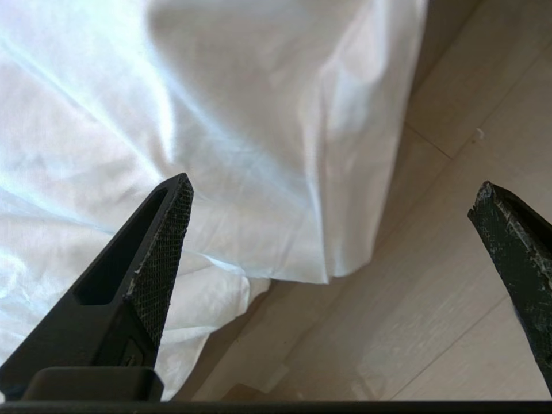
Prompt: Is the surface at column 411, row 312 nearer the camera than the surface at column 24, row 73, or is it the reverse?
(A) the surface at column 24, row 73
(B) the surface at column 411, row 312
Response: A

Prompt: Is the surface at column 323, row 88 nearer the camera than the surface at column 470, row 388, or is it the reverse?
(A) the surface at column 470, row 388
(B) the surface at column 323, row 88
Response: B

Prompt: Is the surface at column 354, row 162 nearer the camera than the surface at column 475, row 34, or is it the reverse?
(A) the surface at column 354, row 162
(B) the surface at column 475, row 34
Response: A

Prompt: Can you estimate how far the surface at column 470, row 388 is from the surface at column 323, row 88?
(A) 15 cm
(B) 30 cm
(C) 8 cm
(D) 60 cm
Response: D

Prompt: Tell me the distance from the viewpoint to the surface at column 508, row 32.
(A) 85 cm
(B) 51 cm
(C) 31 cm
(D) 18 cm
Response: B

